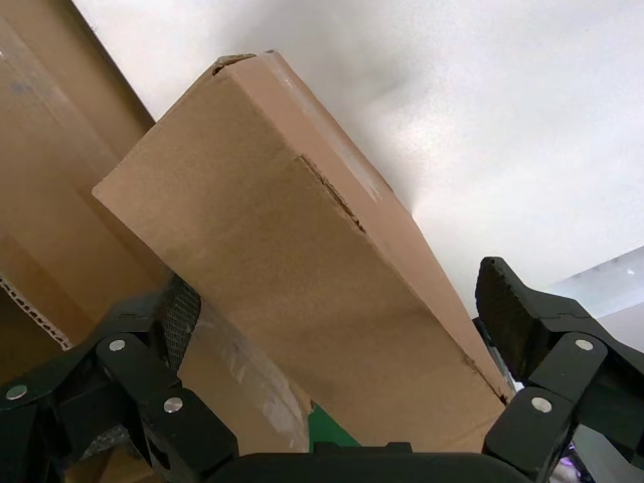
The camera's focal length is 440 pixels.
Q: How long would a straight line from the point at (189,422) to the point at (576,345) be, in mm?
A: 90 mm
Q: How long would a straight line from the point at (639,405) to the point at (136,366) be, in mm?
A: 112 mm
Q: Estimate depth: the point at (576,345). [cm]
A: 10.7 cm
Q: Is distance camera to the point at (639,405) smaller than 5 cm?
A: no
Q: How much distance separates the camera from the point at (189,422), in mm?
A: 81 mm
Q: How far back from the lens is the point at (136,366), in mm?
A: 96 mm
